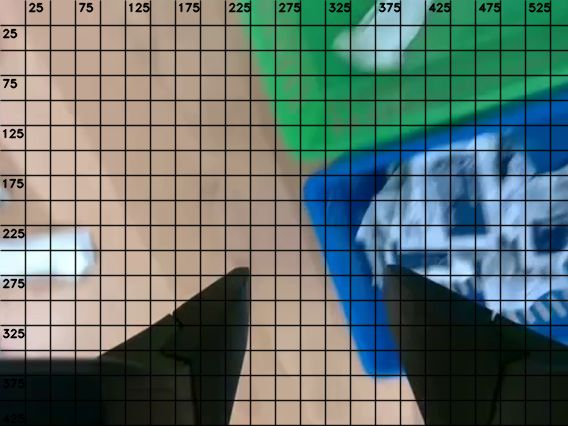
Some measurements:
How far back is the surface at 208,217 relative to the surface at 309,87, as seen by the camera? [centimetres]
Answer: 4.3cm
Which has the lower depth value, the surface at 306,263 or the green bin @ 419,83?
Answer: the green bin @ 419,83
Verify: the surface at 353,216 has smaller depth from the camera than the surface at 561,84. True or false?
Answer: false
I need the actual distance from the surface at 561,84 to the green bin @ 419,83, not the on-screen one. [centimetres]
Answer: 5.2cm
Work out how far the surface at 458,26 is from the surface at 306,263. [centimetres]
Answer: 14.1cm
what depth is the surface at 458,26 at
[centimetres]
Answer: 17.0cm
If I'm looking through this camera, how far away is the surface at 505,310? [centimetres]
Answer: 18.8cm
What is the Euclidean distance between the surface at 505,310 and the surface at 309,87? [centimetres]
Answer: 14.3cm
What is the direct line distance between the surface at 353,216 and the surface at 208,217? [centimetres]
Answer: 8.1cm
